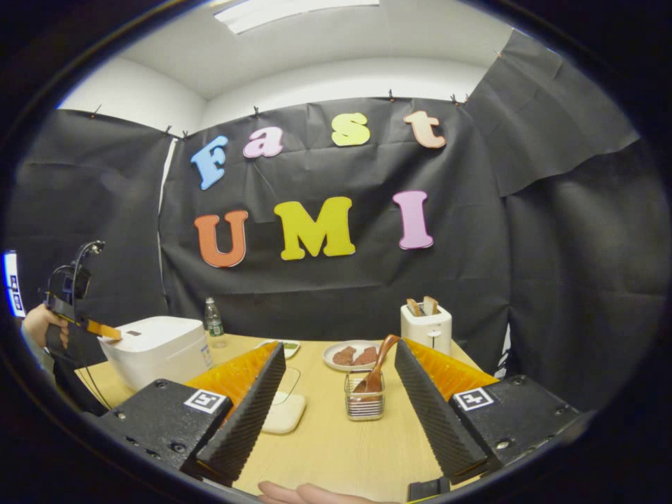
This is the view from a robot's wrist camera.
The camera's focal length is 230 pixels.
Operator: How far back from the lens is the point at (251, 190), in inches?
Robot: about 41.1 in
Operator: Distance between the point at (243, 382) and the point at (236, 173) please
(in inches)
Robot: about 48.0 in
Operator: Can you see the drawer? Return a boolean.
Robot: false
